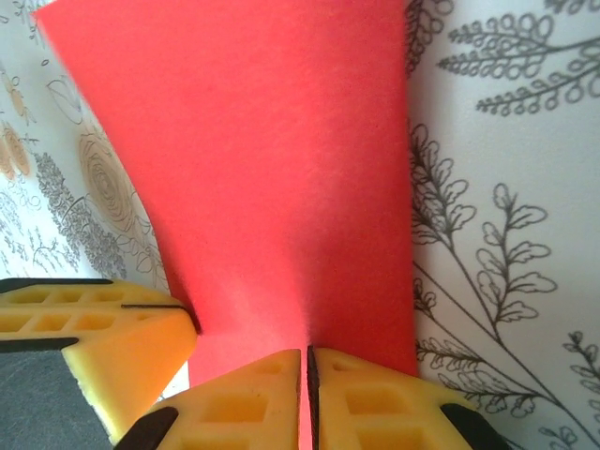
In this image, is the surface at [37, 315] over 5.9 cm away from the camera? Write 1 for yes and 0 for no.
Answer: 1
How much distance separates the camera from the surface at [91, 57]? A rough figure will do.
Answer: 10 cm.
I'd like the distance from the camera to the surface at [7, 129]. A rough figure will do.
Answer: 20 cm.
